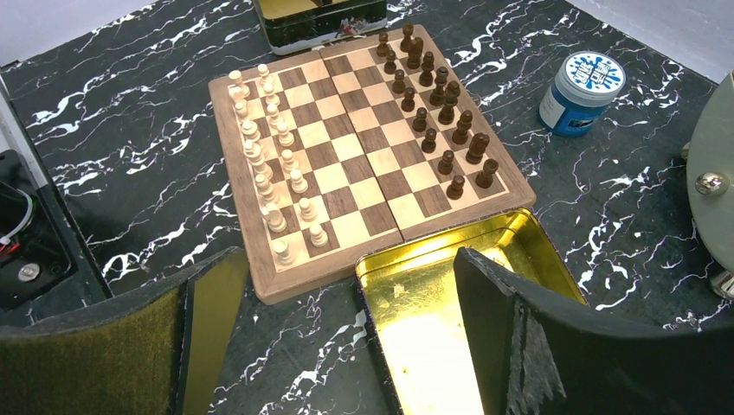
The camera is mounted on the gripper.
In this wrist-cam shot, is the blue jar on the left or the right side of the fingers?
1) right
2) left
1
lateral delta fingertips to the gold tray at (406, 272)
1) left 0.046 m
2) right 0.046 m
2
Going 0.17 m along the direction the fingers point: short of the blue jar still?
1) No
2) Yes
2
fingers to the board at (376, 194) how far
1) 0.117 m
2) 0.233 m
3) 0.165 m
2
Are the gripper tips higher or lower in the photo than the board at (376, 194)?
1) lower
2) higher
1
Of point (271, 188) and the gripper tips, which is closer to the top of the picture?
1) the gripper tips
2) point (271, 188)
2
